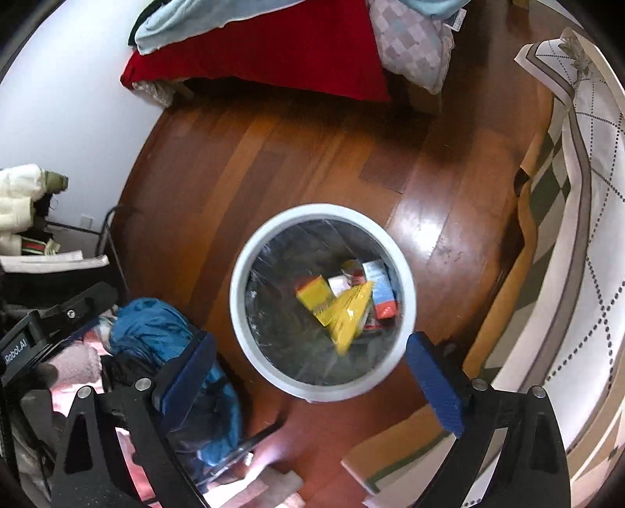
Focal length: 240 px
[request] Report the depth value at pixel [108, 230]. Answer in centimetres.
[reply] 100.6 centimetres
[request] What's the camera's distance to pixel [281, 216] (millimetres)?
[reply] 314 millimetres
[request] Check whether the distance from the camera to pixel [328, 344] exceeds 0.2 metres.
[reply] yes
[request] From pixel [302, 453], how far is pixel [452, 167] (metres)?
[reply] 0.866 metres
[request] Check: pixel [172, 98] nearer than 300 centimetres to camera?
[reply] yes
